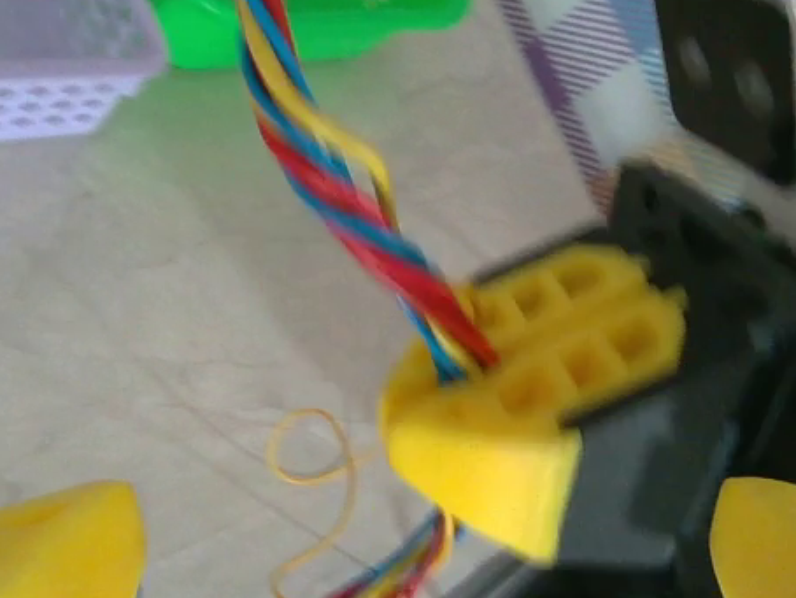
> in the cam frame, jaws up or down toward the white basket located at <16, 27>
Up
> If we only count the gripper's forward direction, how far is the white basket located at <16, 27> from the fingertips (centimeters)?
About 31.8 cm
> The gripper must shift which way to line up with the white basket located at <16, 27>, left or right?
Left
